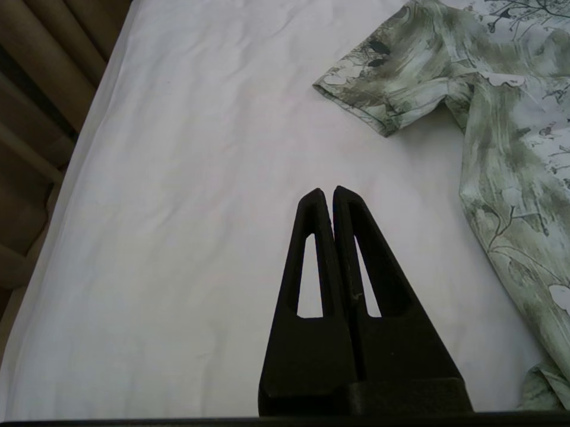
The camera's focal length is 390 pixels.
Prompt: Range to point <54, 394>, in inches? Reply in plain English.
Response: The camera is separated from point <54, 394> by 12.5 in.

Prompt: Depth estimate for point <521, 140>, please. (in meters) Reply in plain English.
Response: Point <521, 140> has a depth from the camera of 0.331 m.

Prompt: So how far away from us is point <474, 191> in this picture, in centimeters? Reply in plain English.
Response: Point <474, 191> lies at roughly 30.6 cm from the camera.

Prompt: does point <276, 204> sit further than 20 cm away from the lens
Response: yes

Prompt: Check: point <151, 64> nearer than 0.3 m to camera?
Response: no

